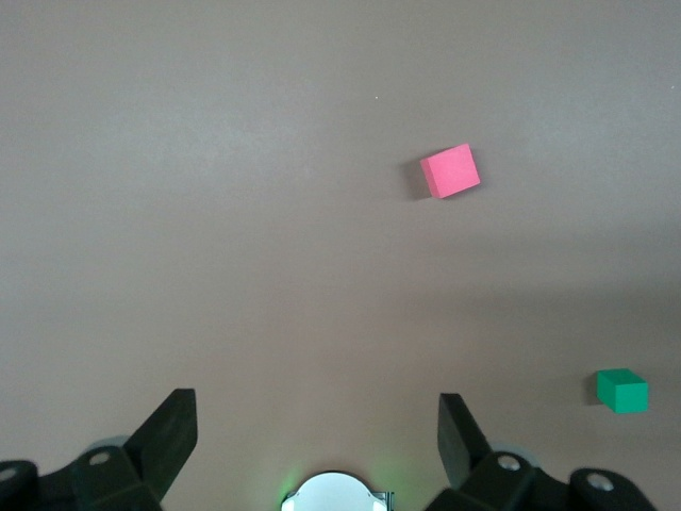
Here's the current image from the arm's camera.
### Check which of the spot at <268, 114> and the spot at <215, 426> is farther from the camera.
the spot at <215, 426>

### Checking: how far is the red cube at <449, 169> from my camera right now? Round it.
approximately 23 inches

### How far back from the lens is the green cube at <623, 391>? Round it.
approximately 25 inches

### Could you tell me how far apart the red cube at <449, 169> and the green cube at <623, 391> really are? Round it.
approximately 18 inches

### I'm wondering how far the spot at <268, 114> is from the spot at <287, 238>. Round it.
approximately 8 inches

